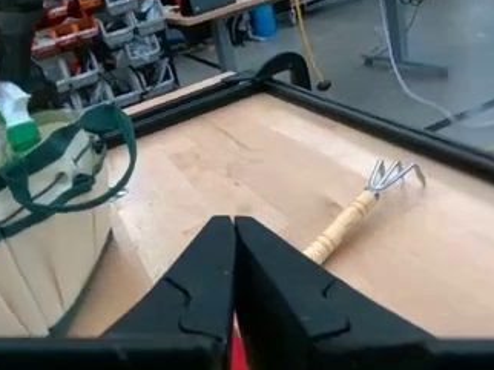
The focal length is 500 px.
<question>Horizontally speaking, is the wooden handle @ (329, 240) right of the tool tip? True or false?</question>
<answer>True</answer>
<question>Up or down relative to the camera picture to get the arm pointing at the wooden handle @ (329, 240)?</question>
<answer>down</answer>
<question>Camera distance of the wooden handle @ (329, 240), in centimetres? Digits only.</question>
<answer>39.8</answer>
